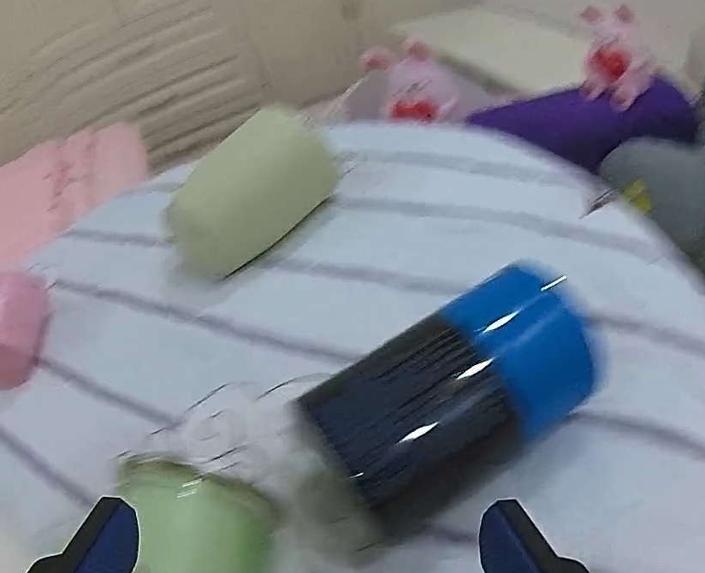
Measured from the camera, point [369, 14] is 73.3 inches away.
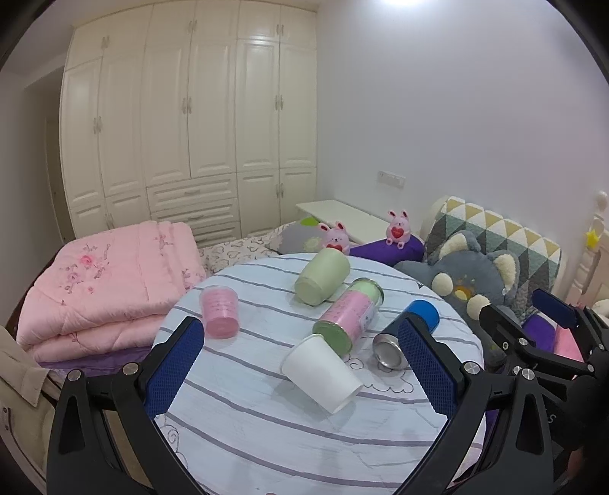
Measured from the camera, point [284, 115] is 72.4 inches away.
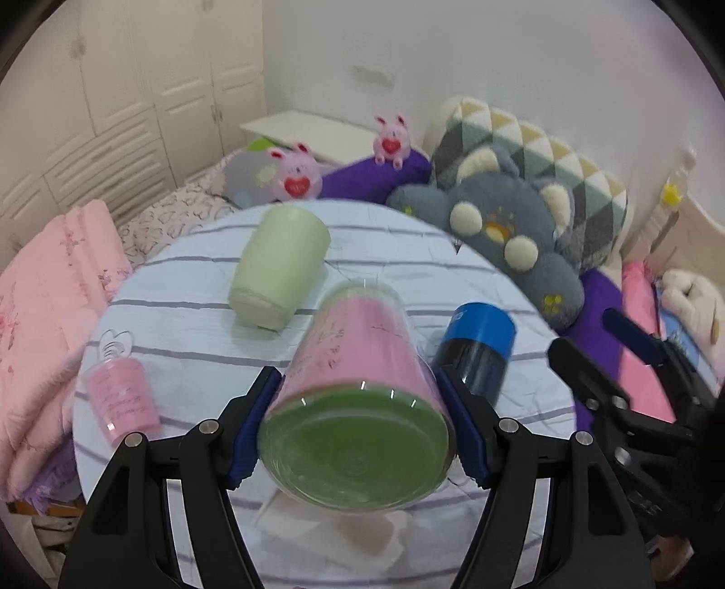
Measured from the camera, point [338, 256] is 12.6 inches away.
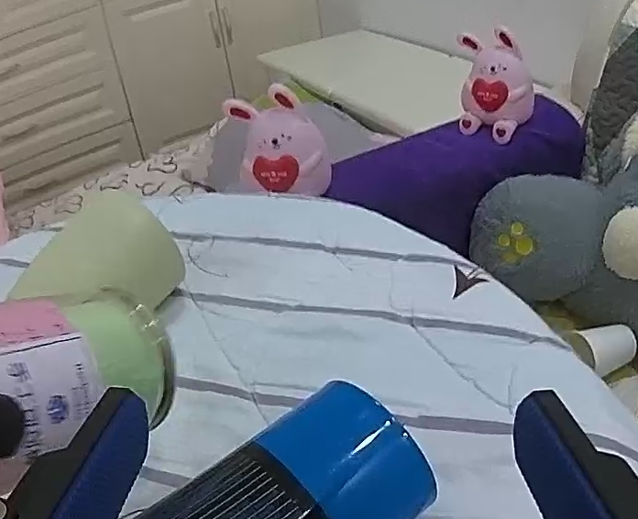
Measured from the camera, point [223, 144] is 51.6 inches away.
